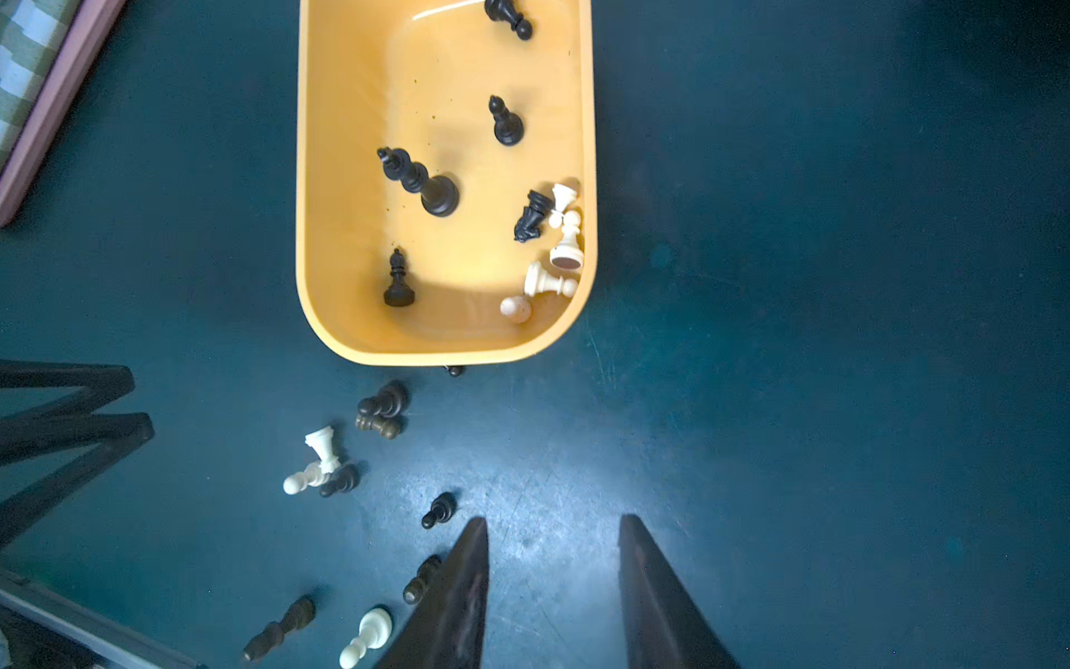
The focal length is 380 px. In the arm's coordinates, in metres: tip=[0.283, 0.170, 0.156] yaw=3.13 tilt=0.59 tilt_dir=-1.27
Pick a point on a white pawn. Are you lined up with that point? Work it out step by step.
White pawn: at (377, 625)
Spot straight below the gripper: (589, 438)
Gap right in the image ≈ -0.144 m
Gap up in the image ≈ -0.120 m
Image right, in the arm's axes = (cos(yaw), sin(yaw)) = (cos(3.13), sin(3.13)) = (-1.000, 0.012)
Image up, in the arm's axes = (-sin(yaw), cos(yaw)) = (-0.012, -1.000)
Move = gap right × image right + gap up × image up = -0.144 × (-1.000, 0.012) + (-0.120) × (-0.012, -1.000) = (0.145, 0.118) m
Target = tip + move = (0.283, 0.170) + (0.145, 0.118) = (0.428, 0.288) m
Distance to move = √(0.145² + 0.118²) = 0.187 m
Lined up (within 0.02 m)? 0.187 ≥ 0.02, so no
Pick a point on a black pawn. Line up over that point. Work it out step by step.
Black pawn: at (507, 121)
Spot straight below the gripper: (589, 438)
Gap right in the image ≈ -0.048 m
Gap up in the image ≈ 0.188 m
Image right, in the arm's axes = (cos(yaw), sin(yaw)) = (cos(3.13), sin(3.13)) = (-1.000, 0.012)
Image up, in the arm's axes = (-sin(yaw), cos(yaw)) = (-0.012, -1.000)
Move = gap right × image right + gap up × image up = -0.048 × (-1.000, 0.012) + 0.188 × (-0.012, -1.000) = (0.046, -0.189) m
Target = tip + move = (0.283, 0.170) + (0.046, -0.189) = (0.329, -0.019) m
Distance to move = √(0.046² + (-0.189)²) = 0.195 m
Already lined up (within 0.02 m)? 0.195 ≥ 0.02, so no
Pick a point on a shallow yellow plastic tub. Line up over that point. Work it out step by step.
Shallow yellow plastic tub: at (407, 66)
Spot straight below the gripper: (589, 438)
Gap right in the image ≈ -0.129 m
Gap up in the image ≈ 0.246 m
Image right, in the arm's axes = (cos(yaw), sin(yaw)) = (cos(3.13), sin(3.13)) = (-1.000, 0.012)
Image up, in the arm's axes = (-sin(yaw), cos(yaw)) = (-0.012, -1.000)
Move = gap right × image right + gap up × image up = -0.129 × (-1.000, 0.012) + 0.246 × (-0.012, -1.000) = (0.126, -0.248) m
Target = tip + move = (0.283, 0.170) + (0.126, -0.248) = (0.409, -0.078) m
Distance to move = √(0.126² + (-0.248)²) = 0.278 m
Already lined up (within 0.02 m)? 0.278 ≥ 0.02, so no
